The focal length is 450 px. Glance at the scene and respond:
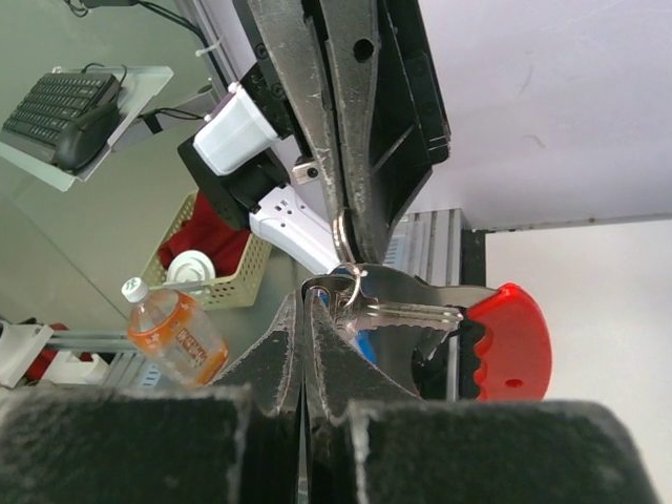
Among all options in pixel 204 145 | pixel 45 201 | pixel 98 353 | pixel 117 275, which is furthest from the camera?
pixel 117 275

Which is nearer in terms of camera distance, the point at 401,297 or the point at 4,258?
the point at 401,297

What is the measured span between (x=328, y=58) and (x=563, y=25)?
20.21 inches

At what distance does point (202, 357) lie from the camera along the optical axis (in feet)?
2.105

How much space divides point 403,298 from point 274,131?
0.823 feet

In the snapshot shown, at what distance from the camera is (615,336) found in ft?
1.827

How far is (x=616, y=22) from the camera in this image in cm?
54.6

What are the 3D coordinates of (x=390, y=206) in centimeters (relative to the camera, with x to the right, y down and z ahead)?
(2.1, -1.8, 18.3)

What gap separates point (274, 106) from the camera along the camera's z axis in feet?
1.122

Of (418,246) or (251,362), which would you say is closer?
(251,362)

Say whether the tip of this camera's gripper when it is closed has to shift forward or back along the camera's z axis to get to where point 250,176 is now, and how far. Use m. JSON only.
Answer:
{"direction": "forward", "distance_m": 0.384}

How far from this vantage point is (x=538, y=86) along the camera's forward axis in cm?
61.5

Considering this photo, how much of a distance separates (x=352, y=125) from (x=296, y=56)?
0.127 feet

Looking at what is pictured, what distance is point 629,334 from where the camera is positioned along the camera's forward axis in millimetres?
554

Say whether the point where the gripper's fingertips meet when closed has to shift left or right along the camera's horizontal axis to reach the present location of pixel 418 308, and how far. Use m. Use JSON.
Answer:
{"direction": "right", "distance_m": 0.039}

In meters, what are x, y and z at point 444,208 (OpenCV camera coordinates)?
(0.185, -0.075, 0.793)

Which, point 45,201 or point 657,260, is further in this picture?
point 45,201

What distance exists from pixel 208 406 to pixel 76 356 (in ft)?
3.094

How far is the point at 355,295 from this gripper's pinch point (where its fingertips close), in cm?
1.7

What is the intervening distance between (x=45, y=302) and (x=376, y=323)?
6.432 ft

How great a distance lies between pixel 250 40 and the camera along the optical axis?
0.198 m

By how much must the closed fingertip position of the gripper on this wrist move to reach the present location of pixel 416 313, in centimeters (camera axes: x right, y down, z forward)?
(3.8, 0.4, 0.7)

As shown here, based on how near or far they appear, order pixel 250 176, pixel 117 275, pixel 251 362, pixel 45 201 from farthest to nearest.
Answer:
pixel 117 275 > pixel 45 201 > pixel 250 176 > pixel 251 362

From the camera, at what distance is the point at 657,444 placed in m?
0.466

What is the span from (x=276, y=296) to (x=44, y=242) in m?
1.120

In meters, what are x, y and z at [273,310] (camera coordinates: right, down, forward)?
(-0.105, 0.097, 0.750)

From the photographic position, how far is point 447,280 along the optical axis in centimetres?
68.8
